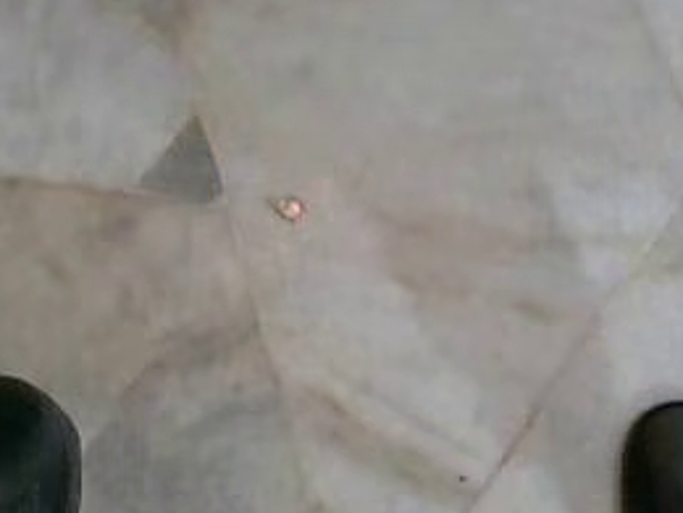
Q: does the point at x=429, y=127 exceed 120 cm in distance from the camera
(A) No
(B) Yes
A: (A) No
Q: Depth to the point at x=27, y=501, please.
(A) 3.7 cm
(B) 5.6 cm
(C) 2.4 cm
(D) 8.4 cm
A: (D) 8.4 cm
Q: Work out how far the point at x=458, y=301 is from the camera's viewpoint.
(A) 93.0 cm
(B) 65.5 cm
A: (B) 65.5 cm
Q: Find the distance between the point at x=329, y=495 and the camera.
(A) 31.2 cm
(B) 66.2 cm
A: (B) 66.2 cm
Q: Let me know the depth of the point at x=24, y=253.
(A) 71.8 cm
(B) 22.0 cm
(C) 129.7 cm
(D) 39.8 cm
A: (A) 71.8 cm
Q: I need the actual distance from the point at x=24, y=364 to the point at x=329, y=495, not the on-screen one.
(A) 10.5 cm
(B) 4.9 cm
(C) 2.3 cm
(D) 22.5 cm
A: (D) 22.5 cm
